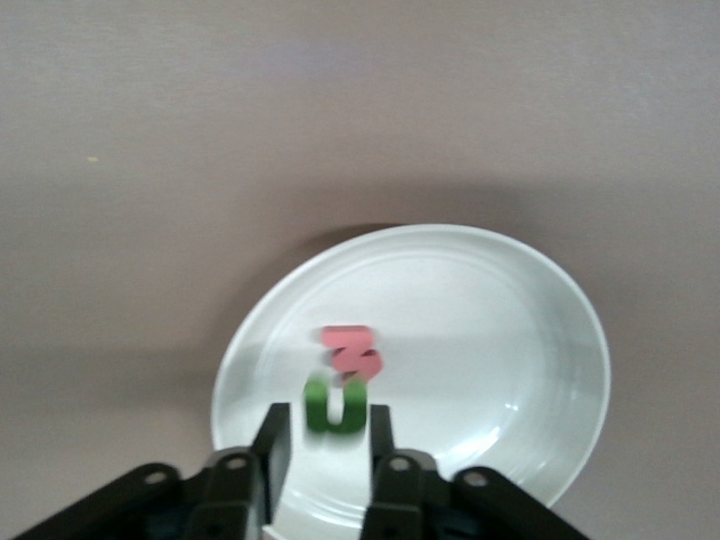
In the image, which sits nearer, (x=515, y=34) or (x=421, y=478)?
(x=421, y=478)

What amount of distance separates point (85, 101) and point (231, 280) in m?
0.097

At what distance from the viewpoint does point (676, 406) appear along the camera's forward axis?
0.264m

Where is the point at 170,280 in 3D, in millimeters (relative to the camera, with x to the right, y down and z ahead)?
(-90, 5, 210)

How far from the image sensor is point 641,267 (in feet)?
0.769

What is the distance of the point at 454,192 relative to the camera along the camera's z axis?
0.212m

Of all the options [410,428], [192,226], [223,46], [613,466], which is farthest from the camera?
[613,466]

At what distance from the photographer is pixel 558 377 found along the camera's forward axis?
23.5 cm

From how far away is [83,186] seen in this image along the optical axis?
0.194 m

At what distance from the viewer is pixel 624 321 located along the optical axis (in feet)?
0.797

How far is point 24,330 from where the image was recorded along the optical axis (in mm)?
210

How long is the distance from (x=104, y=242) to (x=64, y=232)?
1.7 cm

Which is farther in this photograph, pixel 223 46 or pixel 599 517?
pixel 599 517

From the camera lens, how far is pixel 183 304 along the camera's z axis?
0.703 ft

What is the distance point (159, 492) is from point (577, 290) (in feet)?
0.611

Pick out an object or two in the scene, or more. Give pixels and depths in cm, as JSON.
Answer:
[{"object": "beige plate", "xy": [541, 327], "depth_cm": 22.7}]

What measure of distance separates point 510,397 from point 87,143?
243mm

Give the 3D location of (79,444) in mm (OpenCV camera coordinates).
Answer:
(-148, 92, 231)
